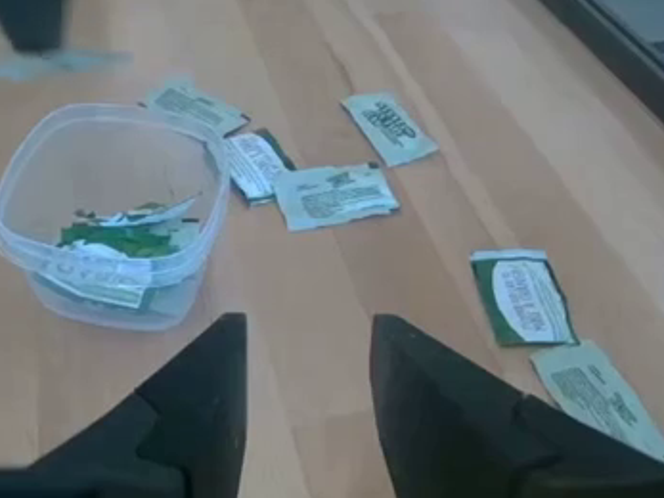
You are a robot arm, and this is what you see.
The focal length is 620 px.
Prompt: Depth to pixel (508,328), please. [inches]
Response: It's 11.2 in away.

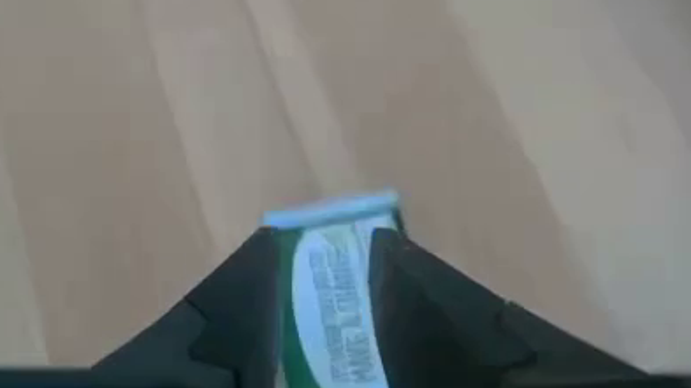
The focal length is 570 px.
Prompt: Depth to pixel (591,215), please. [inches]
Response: It's 6.6 in away.

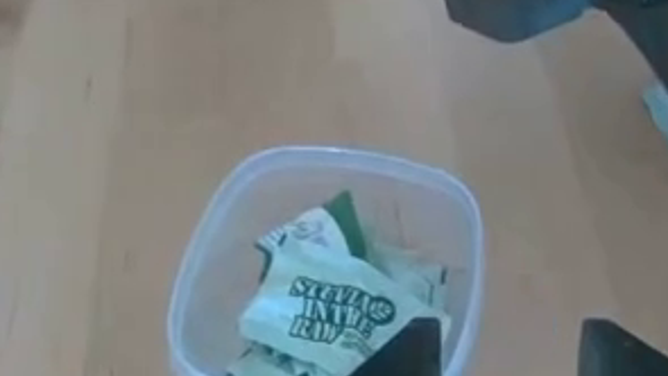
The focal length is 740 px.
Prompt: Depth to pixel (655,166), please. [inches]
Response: It's 11.2 in away.

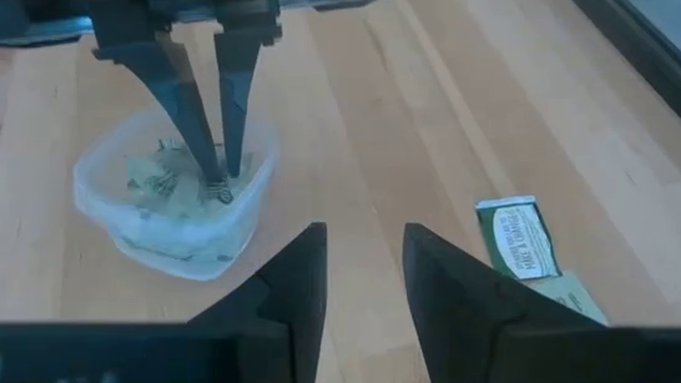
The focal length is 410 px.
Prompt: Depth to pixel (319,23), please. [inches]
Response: It's 13.3 in away.

